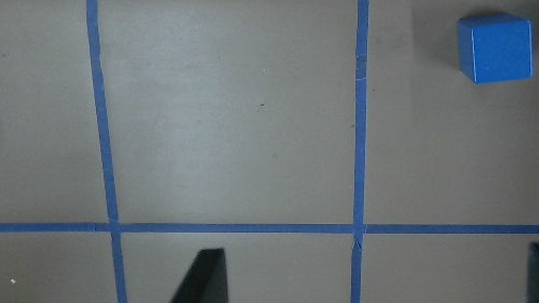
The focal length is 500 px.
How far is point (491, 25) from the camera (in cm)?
40.7
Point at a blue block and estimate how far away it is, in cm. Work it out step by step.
Pixel: (495, 43)
Edges: (458, 51), (532, 45)
Size in pixels = √((532 - 458)² + (51 - 45)²) = 74 px
Actual size ≈ 6.2 cm
Depth = focal length · actual size / size in pixels = 500 · 6.2 / 74 = 41.9 cm
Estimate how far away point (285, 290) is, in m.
0.52
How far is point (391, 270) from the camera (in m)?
0.51
